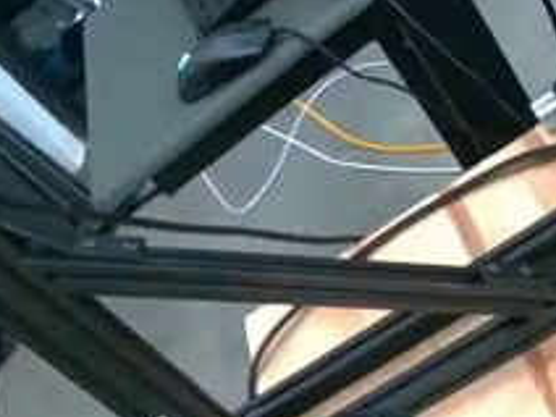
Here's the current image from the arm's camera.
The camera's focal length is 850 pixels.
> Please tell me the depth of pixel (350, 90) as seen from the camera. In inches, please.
In this image, the depth of pixel (350, 90) is roughly 104.3 in.
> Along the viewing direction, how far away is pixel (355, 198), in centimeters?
The camera sees pixel (355, 198) at a depth of 223.1 cm.
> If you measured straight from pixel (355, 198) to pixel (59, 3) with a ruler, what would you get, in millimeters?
From pixel (355, 198) to pixel (59, 3) it is 1805 mm.
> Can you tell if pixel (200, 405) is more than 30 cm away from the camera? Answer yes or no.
Yes
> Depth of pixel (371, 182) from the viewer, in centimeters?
The range from the camera to pixel (371, 182) is 224.6 cm.
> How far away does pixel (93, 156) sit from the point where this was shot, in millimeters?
The distance between the lens and pixel (93, 156) is 994 mm.
